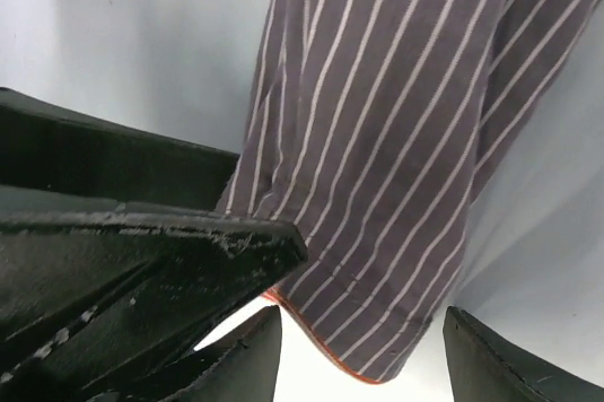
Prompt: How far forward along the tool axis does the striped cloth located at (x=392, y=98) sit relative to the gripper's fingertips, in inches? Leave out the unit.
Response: 1.1

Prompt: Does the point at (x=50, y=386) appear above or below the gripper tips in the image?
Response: below

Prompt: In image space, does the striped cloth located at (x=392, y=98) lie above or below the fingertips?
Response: above

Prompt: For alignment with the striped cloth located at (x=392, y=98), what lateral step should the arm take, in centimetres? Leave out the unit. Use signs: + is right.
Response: 1.1

